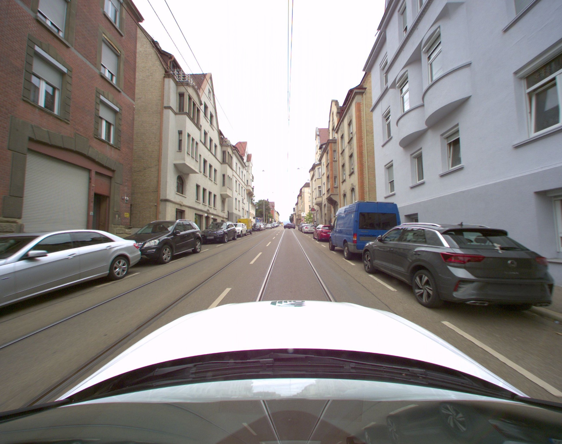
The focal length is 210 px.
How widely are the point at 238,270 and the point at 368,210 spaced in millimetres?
5311

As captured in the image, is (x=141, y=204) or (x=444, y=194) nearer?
(x=444, y=194)

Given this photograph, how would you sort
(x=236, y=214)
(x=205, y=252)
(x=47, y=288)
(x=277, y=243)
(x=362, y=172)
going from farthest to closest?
(x=236, y=214), (x=362, y=172), (x=277, y=243), (x=205, y=252), (x=47, y=288)

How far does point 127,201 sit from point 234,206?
24.0 meters

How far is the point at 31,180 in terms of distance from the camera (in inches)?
298

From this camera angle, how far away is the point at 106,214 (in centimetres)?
1068

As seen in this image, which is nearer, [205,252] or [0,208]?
[0,208]

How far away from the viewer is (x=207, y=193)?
2373cm

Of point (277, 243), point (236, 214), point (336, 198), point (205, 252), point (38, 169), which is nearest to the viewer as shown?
point (38, 169)

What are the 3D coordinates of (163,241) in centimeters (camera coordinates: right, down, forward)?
(-472, 81, 819)

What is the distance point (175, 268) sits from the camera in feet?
24.0

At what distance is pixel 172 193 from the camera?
16.5 m

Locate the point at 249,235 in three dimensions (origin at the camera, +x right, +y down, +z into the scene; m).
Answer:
(-4.64, 1.85, 27.28)

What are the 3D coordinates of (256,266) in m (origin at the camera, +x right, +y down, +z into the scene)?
(-0.98, 1.58, 7.30)

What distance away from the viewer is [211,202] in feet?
82.5

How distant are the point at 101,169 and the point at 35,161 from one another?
2.63 meters

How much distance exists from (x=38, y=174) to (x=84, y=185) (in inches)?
69.5

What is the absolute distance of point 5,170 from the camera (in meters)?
6.66

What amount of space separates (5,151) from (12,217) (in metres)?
2.09

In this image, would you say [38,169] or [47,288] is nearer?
[47,288]

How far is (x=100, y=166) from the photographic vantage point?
33.5ft

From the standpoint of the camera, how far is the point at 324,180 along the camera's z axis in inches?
1328

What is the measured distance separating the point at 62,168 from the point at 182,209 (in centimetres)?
953
